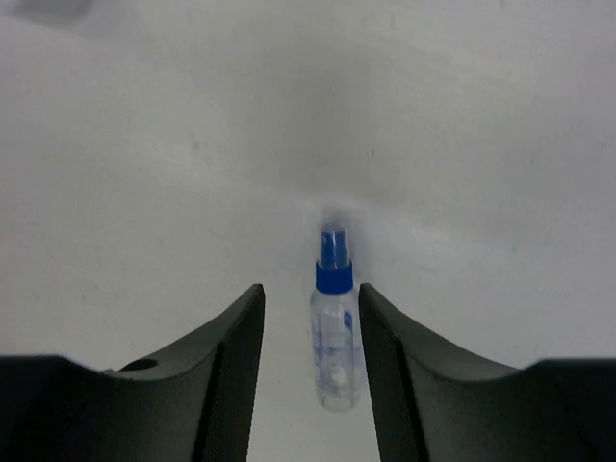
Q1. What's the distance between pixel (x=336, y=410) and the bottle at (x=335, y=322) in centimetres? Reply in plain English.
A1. The actual distance between pixel (x=336, y=410) and the bottle at (x=335, y=322) is close to 10 centimetres.

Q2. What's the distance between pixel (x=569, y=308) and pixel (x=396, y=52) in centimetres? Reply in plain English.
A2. The actual distance between pixel (x=569, y=308) and pixel (x=396, y=52) is close to 19 centimetres.

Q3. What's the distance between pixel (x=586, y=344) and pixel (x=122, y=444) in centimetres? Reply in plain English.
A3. The actual distance between pixel (x=586, y=344) and pixel (x=122, y=444) is close to 29 centimetres.

